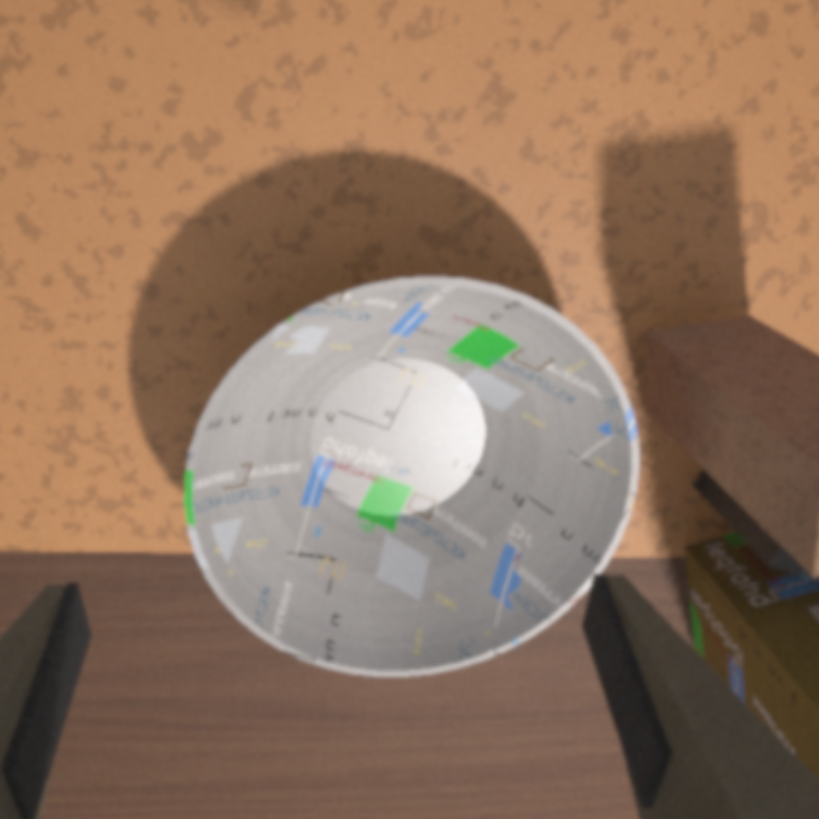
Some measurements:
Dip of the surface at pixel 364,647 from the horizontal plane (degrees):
52 deg
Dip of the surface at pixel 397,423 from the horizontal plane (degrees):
0 deg
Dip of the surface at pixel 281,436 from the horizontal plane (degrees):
43 deg
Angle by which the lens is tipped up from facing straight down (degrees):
27 deg
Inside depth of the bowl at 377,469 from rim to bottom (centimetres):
3.3 cm
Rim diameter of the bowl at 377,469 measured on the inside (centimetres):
11.9 cm
